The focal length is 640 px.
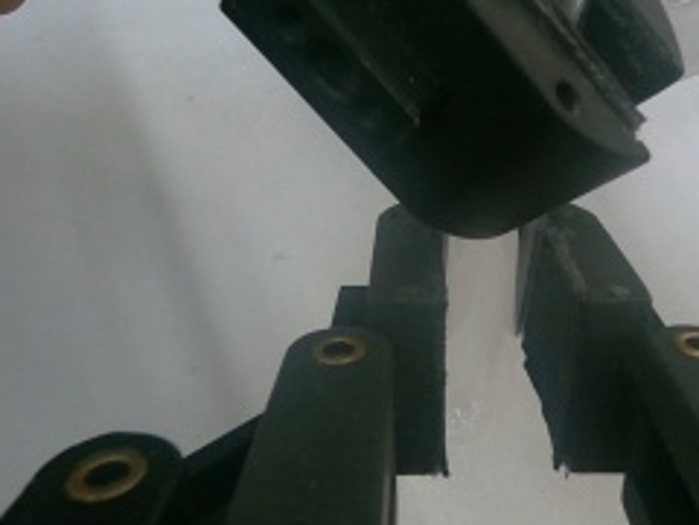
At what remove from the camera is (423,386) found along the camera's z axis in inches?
3.13

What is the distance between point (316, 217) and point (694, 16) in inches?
6.25

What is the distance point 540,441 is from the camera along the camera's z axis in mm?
175

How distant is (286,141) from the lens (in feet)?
0.766

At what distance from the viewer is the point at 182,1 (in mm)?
273

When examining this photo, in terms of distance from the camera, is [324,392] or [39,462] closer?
[324,392]

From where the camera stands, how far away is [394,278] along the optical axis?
83 mm

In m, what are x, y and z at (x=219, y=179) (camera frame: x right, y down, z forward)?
(-0.043, -0.028, 0.224)

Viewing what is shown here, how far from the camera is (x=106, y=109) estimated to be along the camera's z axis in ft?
0.790

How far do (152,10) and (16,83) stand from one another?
0.060 meters

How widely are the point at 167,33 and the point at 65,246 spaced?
10.2 centimetres

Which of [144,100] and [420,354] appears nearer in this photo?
[420,354]

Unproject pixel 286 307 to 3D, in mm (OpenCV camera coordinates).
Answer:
(-18, 14, 199)

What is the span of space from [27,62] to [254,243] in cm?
12.0

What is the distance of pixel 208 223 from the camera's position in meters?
0.215

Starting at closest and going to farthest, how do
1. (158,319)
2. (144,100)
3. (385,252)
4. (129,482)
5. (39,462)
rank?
(129,482) → (385,252) → (39,462) → (158,319) → (144,100)

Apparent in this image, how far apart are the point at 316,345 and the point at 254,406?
0.112 m

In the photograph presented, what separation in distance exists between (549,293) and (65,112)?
0.209 metres

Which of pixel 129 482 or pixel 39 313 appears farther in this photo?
pixel 39 313

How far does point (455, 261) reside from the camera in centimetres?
8.8

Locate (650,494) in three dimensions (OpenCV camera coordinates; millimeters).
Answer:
(35, 27, 69)

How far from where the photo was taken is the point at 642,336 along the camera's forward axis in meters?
0.072

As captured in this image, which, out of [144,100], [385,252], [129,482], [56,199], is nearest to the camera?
[129,482]
